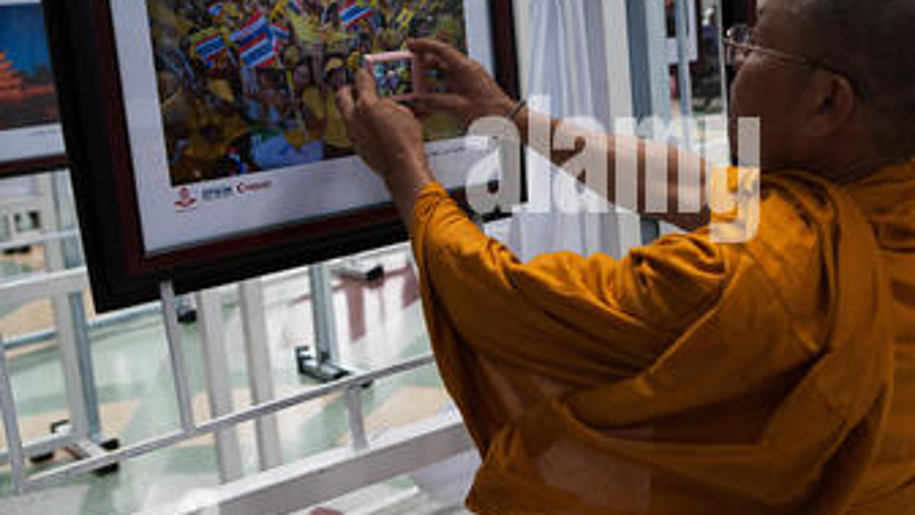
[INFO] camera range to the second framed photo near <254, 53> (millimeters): 1825
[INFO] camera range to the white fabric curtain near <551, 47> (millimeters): 2334
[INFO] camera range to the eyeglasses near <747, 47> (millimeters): 1781
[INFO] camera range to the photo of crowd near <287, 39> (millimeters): 1847
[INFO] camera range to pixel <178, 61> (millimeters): 1756
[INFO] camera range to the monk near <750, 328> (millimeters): 1617
